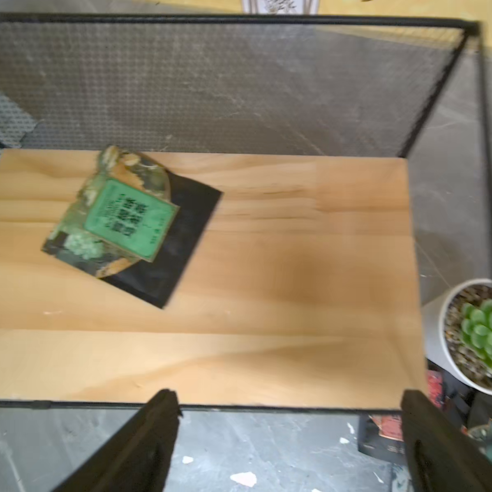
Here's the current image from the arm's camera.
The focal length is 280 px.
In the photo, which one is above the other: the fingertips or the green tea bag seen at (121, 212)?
In the photo, the green tea bag seen at (121, 212) is above the fingertips.
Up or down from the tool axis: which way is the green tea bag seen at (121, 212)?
In the end effector's frame, pointing straight at the green tea bag seen at (121, 212) requires the gripper to move up.
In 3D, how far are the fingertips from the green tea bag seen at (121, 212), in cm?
From the fingertips, the distance to the green tea bag seen at (121, 212) comes to 15.1 cm.
